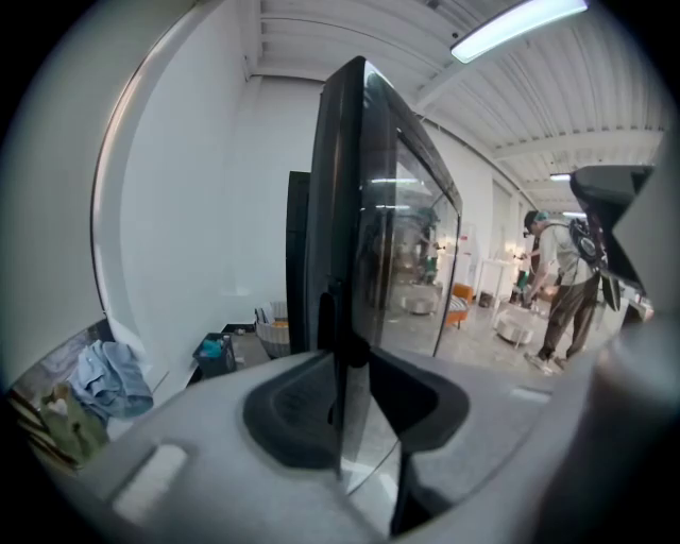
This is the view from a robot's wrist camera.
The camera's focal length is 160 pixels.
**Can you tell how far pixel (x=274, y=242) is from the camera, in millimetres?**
1416 mm

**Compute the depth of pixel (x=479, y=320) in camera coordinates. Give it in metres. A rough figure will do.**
1.85 m

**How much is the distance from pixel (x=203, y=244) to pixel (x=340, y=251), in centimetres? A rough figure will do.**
150 cm

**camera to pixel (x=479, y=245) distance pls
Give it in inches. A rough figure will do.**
95 in

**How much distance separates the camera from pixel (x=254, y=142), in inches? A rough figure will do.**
47 in

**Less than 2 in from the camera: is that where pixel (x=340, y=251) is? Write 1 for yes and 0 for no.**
0

